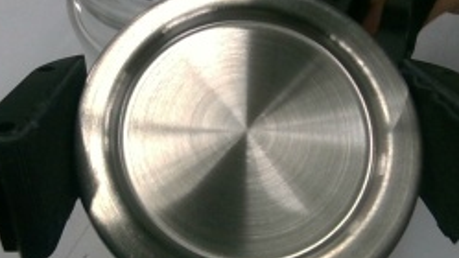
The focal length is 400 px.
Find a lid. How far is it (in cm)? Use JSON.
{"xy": [249, 152], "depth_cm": 8.3}
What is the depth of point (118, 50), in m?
0.087
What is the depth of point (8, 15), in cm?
29.2
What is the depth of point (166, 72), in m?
0.088
